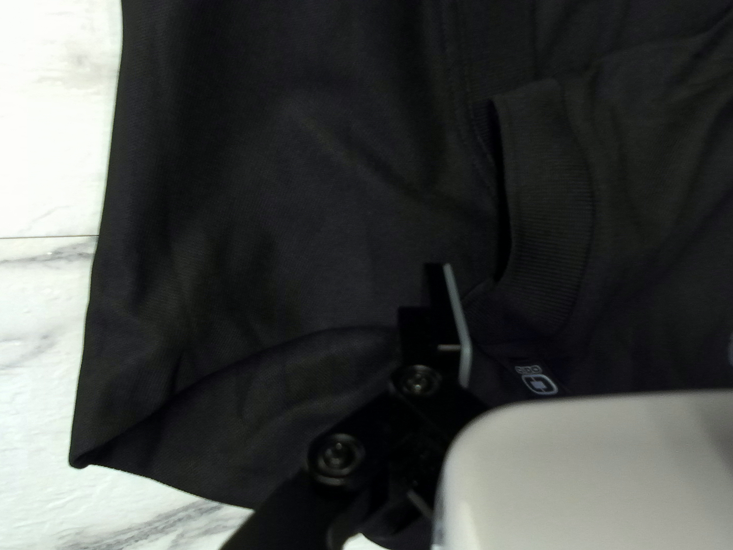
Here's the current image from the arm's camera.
[request] Estimate depth: the point at (47, 385). I need it in inches. Roughly is fine. Number only.
[reply] 8
[request] From where this photo was taken, how far away is the point at (673, 240) (inches)? Roughly is fine. Number only.
[reply] 8
[request] Does the point at (423, 30) sit beyond the 3 inches mark from the camera? Yes or no?
[reply] yes
[request] Seen from the camera, which is farther off, the point at (241, 194) or the point at (561, 452)?
[reply] point at (241, 194)
[request] am i right that the point at (482, 425) is further from camera than the point at (498, 311)
Yes or no?
[reply] no
[request] distance the point at (498, 311) and the point at (47, 385)
I need it in inches. Roughly is fine. Number only.
[reply] 7
